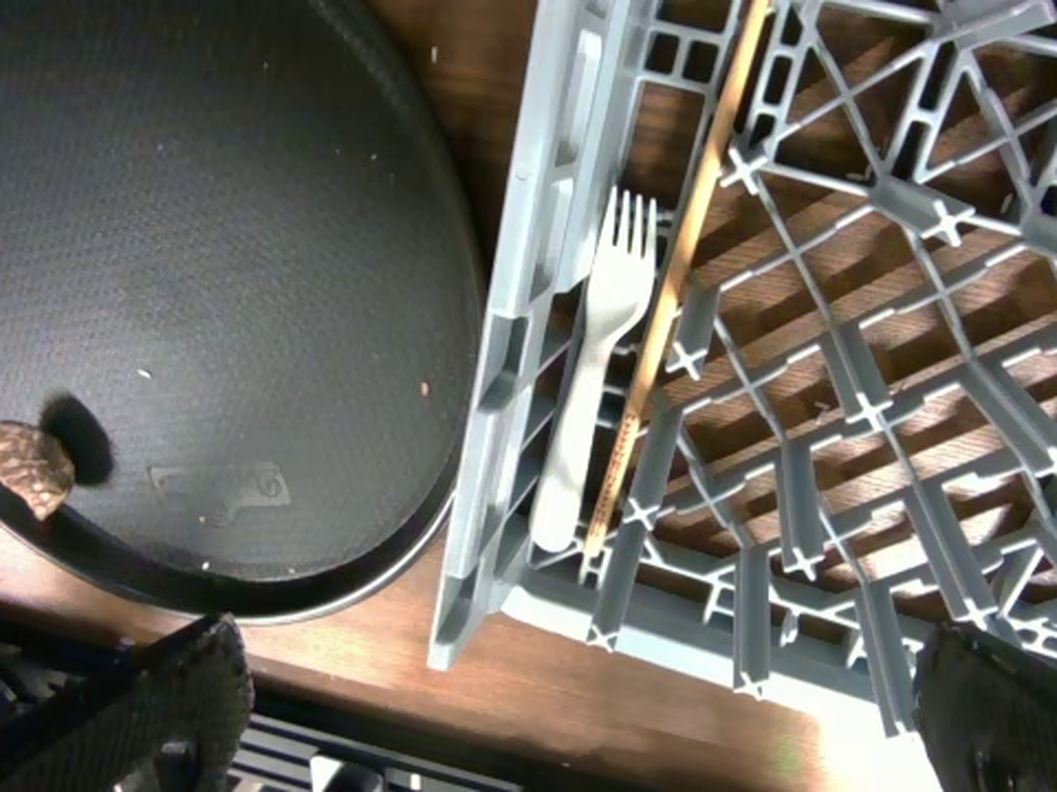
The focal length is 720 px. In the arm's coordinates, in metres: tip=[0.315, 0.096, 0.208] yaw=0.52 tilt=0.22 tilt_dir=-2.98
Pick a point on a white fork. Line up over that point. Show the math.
White fork: pixel (622, 273)
Spot straight below the gripper: (676, 354)
Offset right in the picture ≈ -0.026 m
Offset up in the picture ≈ 0.016 m
Picture right, in the arm's axes = (cos(yaw), sin(yaw)) = (cos(0.52), sin(0.52)) = (0.868, 0.497)
Picture up, in the arm's axes = (-sin(yaw), cos(yaw)) = (-0.497, 0.868)
Move = offset right · picture right + offset up · picture up = -0.026 · (0.868, 0.497) + 0.016 · (-0.497, 0.868) = (-0.031, 0.001) m
Goal = tip + move = (0.315, 0.096) + (-0.031, 0.001) = (0.284, 0.097) m
Distance to move = √((-0.031)² + 0.001²) = 0.031 m
Lined up before moving (within 0.02 m)? 0.031 ≥ 0.02, so no
